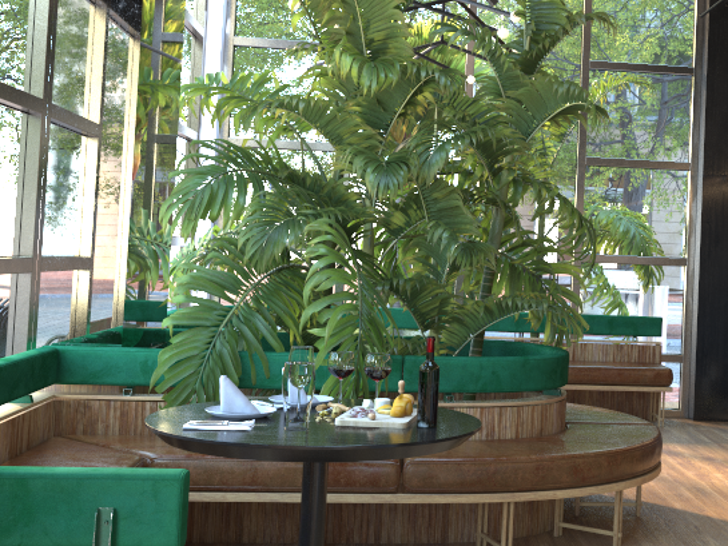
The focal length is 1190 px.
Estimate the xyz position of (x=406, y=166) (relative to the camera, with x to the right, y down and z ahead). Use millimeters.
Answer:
(208, -523, 5852)

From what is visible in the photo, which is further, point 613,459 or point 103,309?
point 103,309

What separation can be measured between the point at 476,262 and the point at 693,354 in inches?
187

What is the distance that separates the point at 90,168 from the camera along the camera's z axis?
5618 mm

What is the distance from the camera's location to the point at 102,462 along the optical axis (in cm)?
483

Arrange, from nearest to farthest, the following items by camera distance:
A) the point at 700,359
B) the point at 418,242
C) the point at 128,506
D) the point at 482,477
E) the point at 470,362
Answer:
the point at 128,506 < the point at 482,477 < the point at 470,362 < the point at 418,242 < the point at 700,359

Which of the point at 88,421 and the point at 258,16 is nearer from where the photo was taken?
the point at 88,421

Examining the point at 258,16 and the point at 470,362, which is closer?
the point at 470,362

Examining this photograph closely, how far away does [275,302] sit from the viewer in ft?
18.7

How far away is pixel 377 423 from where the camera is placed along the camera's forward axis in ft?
13.0

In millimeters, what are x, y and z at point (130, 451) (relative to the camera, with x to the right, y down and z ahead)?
(-926, 721, 5141)

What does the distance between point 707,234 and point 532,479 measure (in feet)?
16.6

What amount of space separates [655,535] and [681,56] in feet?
17.3

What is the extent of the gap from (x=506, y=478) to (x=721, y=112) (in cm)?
550

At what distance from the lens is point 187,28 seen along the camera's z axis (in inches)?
361

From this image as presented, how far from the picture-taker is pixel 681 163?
9.69 metres

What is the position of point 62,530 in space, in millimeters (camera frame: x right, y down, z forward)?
(-610, 530, 2657)

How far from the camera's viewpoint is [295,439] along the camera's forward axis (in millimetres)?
3685

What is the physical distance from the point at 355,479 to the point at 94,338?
1431mm

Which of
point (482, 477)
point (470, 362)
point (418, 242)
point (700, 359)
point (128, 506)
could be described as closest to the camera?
point (128, 506)

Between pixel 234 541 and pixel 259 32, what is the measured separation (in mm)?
5332

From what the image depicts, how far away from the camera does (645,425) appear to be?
610 centimetres

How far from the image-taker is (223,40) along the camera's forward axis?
972 cm
